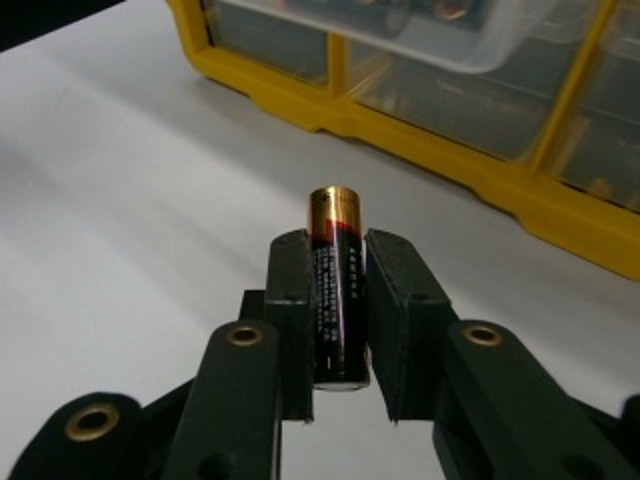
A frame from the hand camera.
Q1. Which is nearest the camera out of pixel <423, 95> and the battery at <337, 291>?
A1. the battery at <337, 291>

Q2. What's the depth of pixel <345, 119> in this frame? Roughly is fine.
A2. 0.26 m

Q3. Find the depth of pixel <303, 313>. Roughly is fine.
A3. 0.07 m

